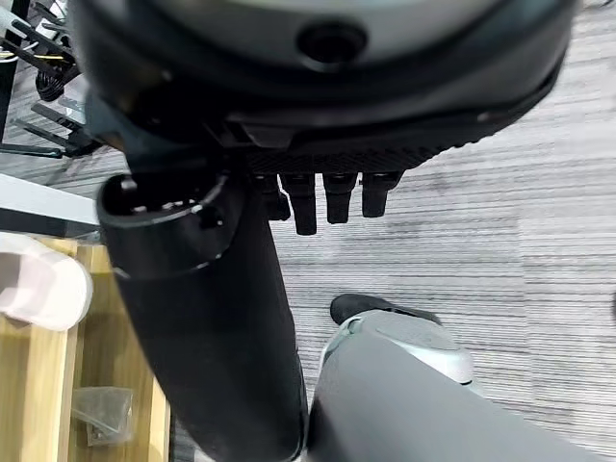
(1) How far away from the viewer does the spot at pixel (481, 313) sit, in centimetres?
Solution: 48.6
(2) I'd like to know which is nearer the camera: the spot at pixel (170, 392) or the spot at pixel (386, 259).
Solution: spot at pixel (170, 392)
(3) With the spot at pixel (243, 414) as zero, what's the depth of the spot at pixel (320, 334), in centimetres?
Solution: 48.1
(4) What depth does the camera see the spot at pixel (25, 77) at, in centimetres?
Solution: 96.9
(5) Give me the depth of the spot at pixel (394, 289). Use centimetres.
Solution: 52.9
